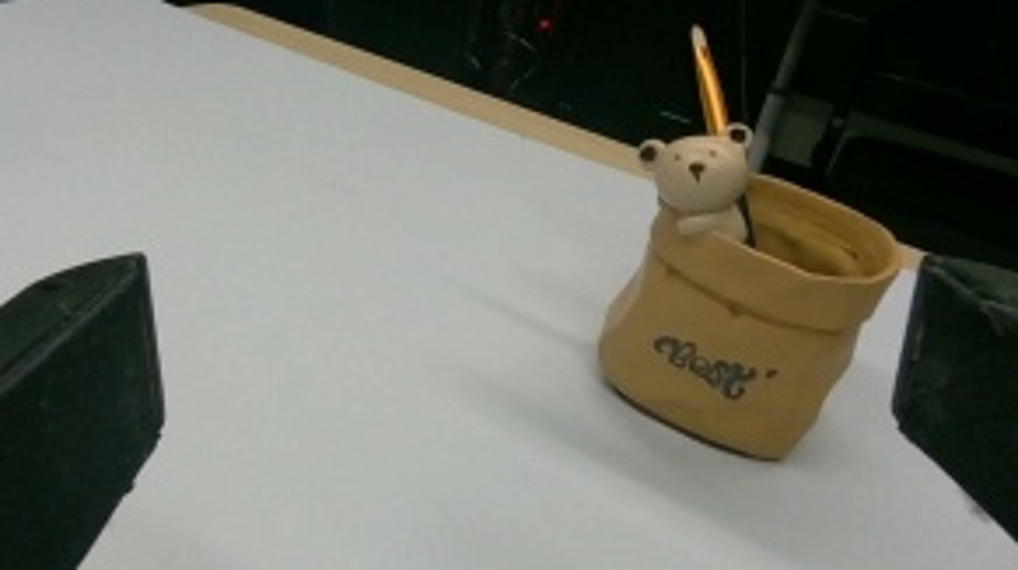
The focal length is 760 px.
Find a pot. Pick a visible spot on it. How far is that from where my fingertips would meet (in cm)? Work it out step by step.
Where the fingertips would meet: at (519, 291), depth ≈ 11.2 cm
Pot: at (746, 333), depth ≈ 23.9 cm
Forward = object depth - fingertip depth = 23.9 - 11.2 = 12.7 cm
Right of the fingertips ≈ 8.2 cm
Down from the fingertips ≈ 2.3 cm
Total distance = sqrt(forward^2 + right^2 + down^2) = sqrt(12.7^2 + 8.2^2 + 2.3^2) = 15.3 cm
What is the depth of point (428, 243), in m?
0.361
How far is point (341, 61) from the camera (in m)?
0.641
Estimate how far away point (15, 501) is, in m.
0.061
